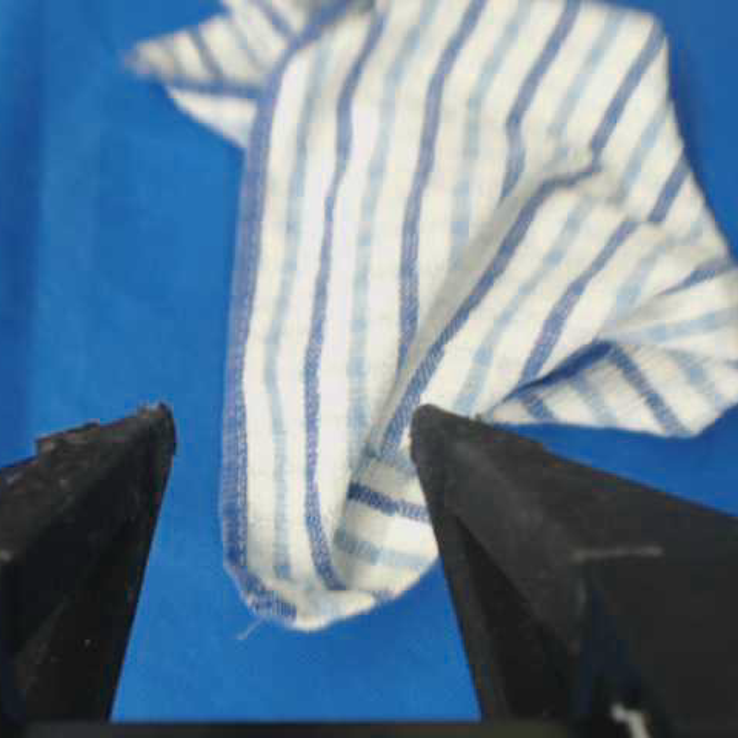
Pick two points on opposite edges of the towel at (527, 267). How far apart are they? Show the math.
Physical span ≈ 14.9 cm
Opposite edges: (229, 322), (720, 233)
Span in pixels = √((720 - 229)² + (322 - 233)²) = 499 px
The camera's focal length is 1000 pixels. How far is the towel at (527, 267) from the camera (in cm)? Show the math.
Depth = focal length × physical span / span in pixels = 1000 × 14.9 / 499 = 29.9 cm
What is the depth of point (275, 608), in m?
0.267
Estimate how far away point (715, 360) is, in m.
0.283
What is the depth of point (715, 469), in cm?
28.1
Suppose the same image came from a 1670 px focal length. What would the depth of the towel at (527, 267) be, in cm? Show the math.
Depth = focal length × physical span / span in pixels = 1670 × 14.9 / 499 = 49.9 cm
